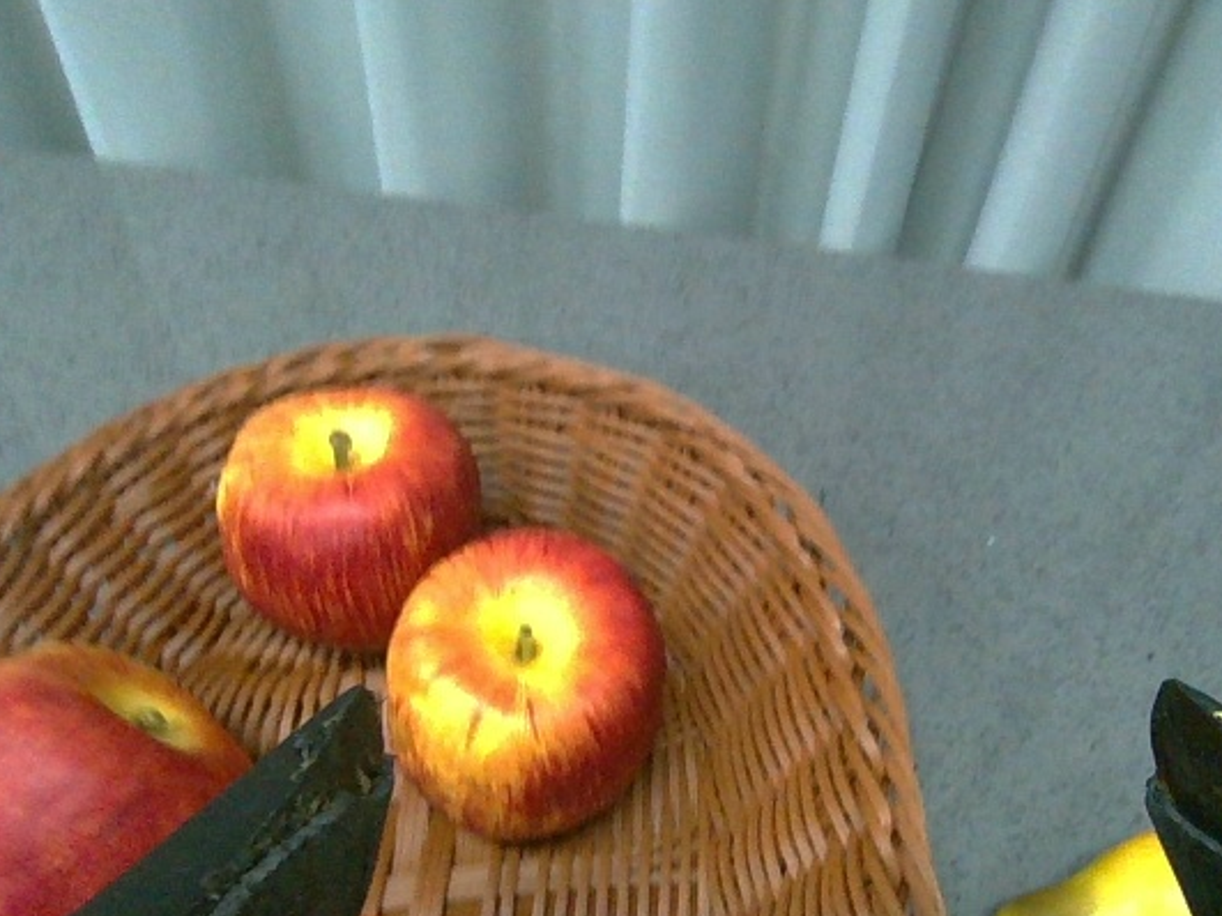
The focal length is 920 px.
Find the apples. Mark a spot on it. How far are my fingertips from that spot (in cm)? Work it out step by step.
Where the fingertips would meet: pixel (747, 698), depth ≈ 10.2 cm
Apples: pixel (525, 680), depth ≈ 20.3 cm
Forward = object depth − fingertip depth = 20.3 − 10.2 = 10.1 cm
Right of the fingertips ≈ -4.0 cm
Down from the fingertips ≈ 1.7 cm
Total distance = √(forward² + right² + down²) = √(10.1² + (-4.0)² + 1.7²) = 11.0 cm
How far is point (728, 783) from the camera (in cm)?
24.2
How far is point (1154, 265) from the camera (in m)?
0.503
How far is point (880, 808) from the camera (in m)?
0.192
